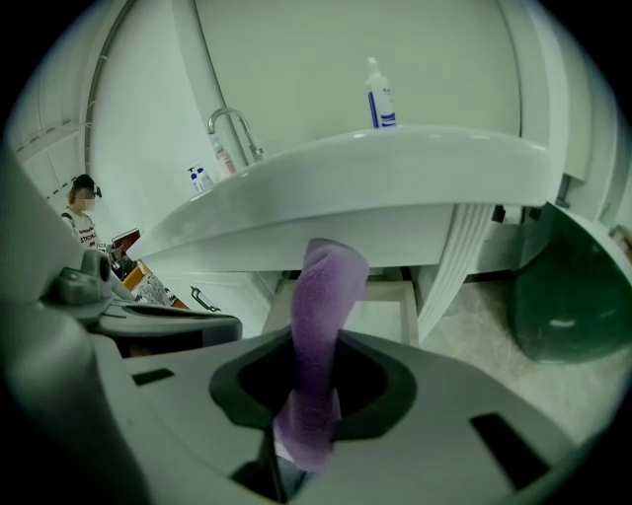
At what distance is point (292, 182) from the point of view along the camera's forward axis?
0.304 feet

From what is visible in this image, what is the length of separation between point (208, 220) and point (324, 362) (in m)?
0.16

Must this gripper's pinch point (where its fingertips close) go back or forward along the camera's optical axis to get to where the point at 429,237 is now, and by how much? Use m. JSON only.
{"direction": "forward", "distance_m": 0.026}

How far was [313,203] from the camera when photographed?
0.10 m

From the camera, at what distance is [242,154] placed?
26.73 inches

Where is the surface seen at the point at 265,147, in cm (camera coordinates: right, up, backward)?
(-27.1, 55.2, -64.6)

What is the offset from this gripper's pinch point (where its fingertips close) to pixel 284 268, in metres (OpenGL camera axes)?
(-0.042, 0.033, -0.108)

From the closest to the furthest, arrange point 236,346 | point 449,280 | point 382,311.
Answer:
1. point 236,346
2. point 449,280
3. point 382,311

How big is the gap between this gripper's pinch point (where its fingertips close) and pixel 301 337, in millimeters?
24

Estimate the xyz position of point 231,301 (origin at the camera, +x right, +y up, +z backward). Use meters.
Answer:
(-0.229, -0.123, -0.354)

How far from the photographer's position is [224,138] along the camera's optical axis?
562 mm

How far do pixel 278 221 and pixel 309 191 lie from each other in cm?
3.6

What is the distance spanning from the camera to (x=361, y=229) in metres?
0.14

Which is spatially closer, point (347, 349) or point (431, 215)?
point (347, 349)

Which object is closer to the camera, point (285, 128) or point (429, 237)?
point (429, 237)

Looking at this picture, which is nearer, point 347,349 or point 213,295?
point 347,349

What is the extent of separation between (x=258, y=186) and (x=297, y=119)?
2.370ft

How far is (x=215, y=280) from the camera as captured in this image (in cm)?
29.8

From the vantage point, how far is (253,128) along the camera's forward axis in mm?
586

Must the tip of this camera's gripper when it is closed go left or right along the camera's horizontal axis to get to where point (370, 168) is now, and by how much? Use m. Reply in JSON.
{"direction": "right", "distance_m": 0.038}

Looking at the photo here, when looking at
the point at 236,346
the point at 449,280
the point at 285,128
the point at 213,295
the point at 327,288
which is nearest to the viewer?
the point at 236,346

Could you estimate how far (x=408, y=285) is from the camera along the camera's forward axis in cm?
22.3

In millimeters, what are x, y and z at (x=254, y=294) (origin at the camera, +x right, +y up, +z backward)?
(-132, -82, -291)

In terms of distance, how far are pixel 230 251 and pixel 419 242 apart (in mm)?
249

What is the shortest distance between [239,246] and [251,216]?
3.91 inches

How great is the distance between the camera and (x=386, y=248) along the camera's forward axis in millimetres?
153

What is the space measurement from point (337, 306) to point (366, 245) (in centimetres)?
9.0
